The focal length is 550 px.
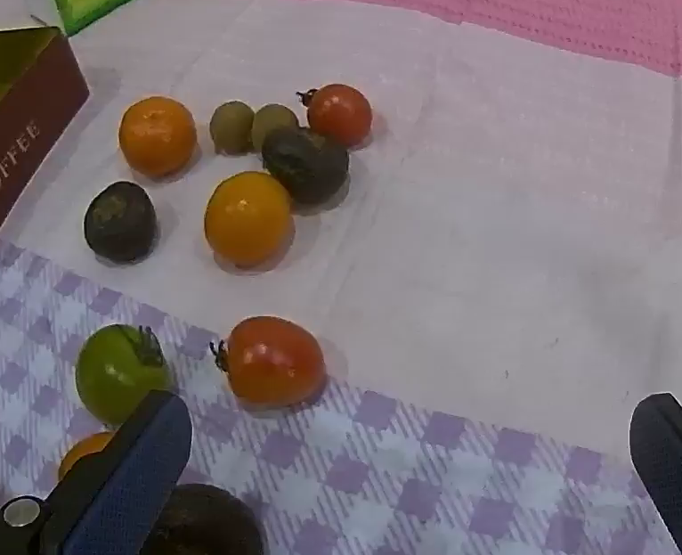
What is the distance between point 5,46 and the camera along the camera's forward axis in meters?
0.315

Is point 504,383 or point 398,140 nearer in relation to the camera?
point 504,383

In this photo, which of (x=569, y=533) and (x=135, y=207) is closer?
(x=569, y=533)

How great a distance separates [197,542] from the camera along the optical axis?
15.3 cm

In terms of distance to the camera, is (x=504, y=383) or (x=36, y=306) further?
(x=36, y=306)

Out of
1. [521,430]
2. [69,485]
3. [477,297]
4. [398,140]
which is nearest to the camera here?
[69,485]

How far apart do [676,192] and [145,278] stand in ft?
0.853

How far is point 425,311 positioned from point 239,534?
11.3 cm

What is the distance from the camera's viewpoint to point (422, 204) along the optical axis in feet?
0.814

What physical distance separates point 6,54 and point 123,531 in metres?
0.374

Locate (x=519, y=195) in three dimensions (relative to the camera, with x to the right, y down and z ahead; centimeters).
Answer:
(8.3, -3.8, 24.5)

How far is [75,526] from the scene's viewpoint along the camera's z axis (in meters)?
0.070

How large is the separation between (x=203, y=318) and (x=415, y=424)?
98mm

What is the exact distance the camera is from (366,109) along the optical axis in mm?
261

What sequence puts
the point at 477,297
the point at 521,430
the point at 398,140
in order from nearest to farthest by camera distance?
the point at 521,430 < the point at 477,297 < the point at 398,140

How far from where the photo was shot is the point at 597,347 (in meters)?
0.199

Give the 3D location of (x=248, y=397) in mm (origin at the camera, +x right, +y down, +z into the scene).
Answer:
(-33, 43, 190)

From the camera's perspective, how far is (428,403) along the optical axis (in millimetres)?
197

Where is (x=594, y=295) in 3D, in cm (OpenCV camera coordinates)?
(10.5, 0.9, 21.2)

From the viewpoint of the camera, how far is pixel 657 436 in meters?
0.094

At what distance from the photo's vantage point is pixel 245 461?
0.634ft

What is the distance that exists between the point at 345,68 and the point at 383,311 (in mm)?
165

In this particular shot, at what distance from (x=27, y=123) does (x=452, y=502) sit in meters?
0.296
